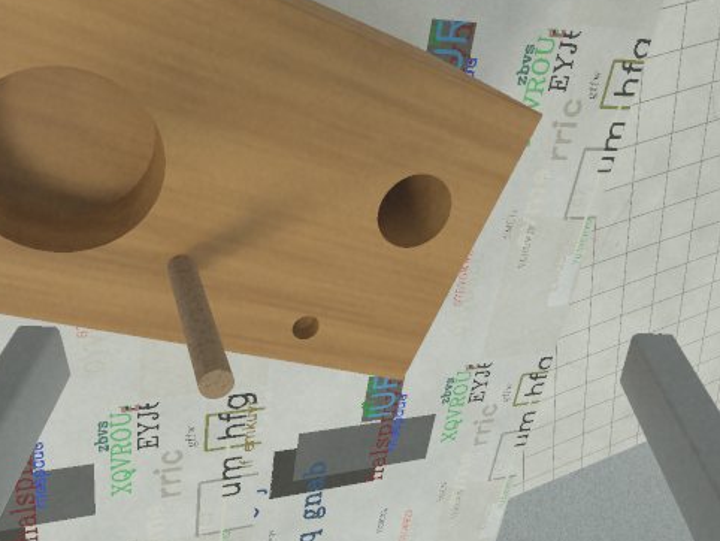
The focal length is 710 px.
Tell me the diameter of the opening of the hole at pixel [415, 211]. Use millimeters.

21

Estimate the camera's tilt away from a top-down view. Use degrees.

37

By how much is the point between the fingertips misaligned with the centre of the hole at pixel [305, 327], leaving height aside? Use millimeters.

45

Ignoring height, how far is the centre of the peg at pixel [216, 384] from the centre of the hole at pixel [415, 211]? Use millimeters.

60

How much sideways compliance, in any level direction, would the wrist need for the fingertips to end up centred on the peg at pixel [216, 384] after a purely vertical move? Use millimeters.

26

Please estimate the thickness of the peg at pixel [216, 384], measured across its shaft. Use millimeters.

7

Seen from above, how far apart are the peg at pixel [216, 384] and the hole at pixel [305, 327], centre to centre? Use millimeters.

39

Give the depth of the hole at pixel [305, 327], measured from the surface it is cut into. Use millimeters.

5

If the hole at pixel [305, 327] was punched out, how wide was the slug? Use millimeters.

8

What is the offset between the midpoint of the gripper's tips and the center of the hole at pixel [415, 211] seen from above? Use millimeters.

45

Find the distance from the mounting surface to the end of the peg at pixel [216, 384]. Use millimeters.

45

